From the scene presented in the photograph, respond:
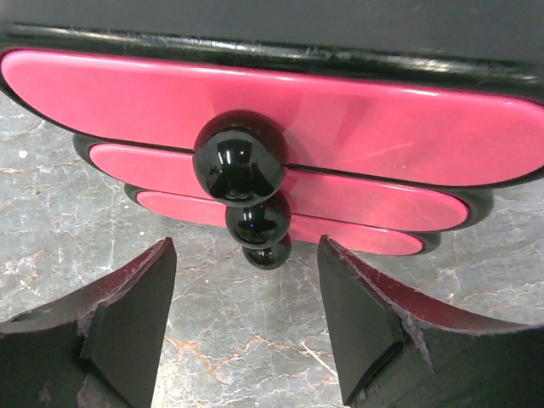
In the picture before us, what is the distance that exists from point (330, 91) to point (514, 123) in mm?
47

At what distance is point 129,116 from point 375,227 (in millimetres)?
126

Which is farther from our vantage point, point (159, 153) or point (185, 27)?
point (159, 153)

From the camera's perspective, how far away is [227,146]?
10.6 centimetres

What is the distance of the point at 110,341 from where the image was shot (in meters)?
0.079

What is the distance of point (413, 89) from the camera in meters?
0.092

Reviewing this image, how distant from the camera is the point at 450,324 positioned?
0.067m

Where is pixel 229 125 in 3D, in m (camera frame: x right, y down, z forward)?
(-0.013, -0.023, 0.108)

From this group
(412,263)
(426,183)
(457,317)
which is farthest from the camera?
(412,263)

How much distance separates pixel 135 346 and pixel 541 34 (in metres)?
0.127

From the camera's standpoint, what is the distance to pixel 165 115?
12.1 cm

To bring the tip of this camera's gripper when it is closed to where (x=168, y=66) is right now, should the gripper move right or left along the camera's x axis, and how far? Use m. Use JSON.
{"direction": "left", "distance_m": 0.018}

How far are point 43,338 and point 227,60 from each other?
0.074 m

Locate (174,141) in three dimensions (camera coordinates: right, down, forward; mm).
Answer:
(-37, -24, 138)

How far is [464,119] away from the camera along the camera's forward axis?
0.320 ft

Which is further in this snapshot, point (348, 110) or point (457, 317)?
point (348, 110)

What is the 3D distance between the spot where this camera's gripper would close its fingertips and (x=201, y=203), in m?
0.060

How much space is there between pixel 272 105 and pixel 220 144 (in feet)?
0.061

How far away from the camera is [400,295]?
0.090 metres

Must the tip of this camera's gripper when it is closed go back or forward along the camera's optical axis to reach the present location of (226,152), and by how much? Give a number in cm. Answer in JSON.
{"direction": "back", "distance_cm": 4.3}

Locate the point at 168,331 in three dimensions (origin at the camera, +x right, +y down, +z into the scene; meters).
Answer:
(-0.071, 0.087, 0.247)

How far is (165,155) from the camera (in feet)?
0.494

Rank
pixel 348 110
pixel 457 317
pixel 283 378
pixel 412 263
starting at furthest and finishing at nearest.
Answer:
pixel 412 263
pixel 283 378
pixel 348 110
pixel 457 317

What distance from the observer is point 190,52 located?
0.095m

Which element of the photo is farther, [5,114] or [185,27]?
[5,114]

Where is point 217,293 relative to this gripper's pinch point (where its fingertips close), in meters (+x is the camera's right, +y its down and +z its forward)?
(-0.028, 0.045, 0.105)
